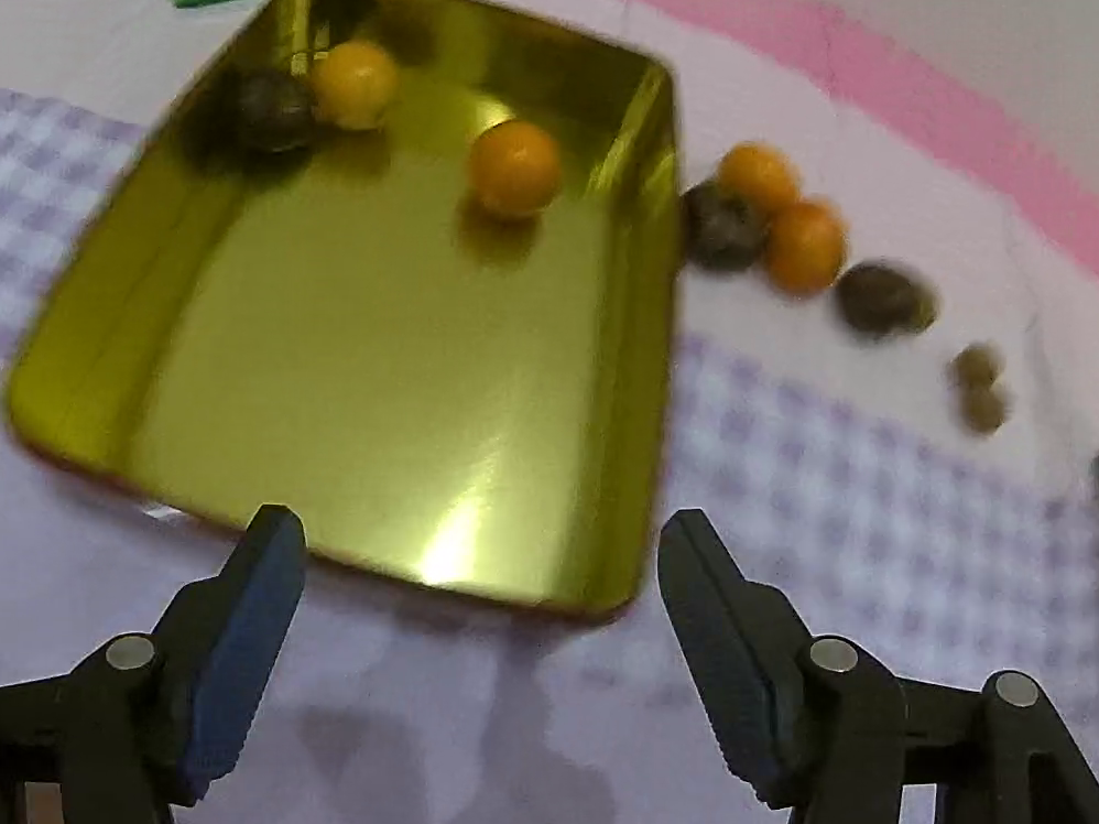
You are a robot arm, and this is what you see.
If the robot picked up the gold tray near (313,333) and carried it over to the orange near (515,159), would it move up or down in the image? up
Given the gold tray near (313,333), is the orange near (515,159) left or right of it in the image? right
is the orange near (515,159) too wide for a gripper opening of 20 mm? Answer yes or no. yes
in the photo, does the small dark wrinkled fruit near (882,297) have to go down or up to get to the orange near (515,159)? up
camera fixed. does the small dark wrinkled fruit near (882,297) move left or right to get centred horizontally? left
